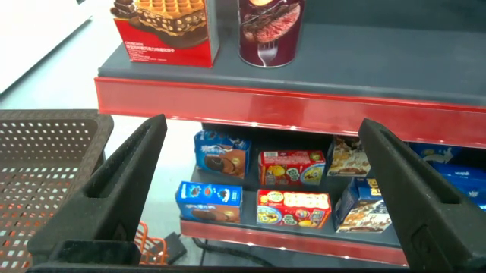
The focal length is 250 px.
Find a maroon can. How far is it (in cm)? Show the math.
Location: (270, 17)
Endpoints: (240, 33), (298, 33)
Size in pixels = 298 - 240 = 58 px
Physical size ≈ 5.9 cm
Distance from the camera = focal length × physical size / size in pixels = 250 × 5.9 / 58 = 25.4 cm
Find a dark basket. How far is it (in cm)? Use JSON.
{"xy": [53, 139], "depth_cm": 32.4}
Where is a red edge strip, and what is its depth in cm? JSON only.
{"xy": [345, 249], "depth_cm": 55.0}
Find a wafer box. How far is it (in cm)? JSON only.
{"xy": [168, 29], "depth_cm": 24.5}
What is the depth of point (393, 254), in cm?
53.5
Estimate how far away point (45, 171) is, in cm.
34.0
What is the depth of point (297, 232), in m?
0.547
